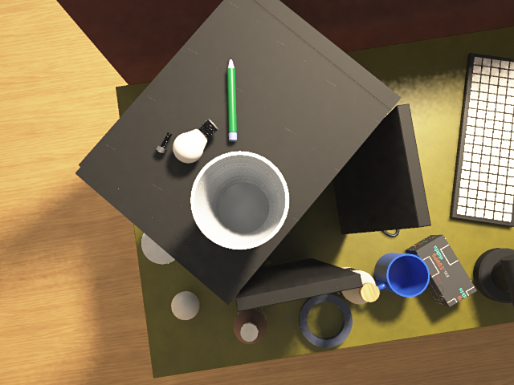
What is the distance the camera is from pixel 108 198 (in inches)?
21.33

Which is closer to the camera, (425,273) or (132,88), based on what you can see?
(425,273)

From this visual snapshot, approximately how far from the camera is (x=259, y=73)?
554 millimetres

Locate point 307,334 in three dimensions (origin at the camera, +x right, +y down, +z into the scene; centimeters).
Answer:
(10.1, 28.5, 101.8)

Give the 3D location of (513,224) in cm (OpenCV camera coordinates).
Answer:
(53.0, 6.6, 104.5)

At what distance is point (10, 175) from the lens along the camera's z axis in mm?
1763

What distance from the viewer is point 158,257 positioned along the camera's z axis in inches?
41.55

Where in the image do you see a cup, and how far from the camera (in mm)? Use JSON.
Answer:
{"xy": [239, 200], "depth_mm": 537}

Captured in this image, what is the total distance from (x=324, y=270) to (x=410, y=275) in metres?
0.452

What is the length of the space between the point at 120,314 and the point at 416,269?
108.1 cm

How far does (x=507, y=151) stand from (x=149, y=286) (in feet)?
2.617

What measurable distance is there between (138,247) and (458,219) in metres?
0.673

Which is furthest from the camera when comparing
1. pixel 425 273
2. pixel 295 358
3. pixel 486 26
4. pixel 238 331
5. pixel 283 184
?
pixel 295 358

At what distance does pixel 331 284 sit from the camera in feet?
1.743

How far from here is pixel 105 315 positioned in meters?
1.713

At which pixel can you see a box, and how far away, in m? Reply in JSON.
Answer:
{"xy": [443, 270], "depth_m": 0.976}

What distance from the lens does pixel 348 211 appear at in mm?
939

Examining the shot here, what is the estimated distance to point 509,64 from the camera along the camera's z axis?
1.078 m

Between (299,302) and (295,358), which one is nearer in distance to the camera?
(299,302)
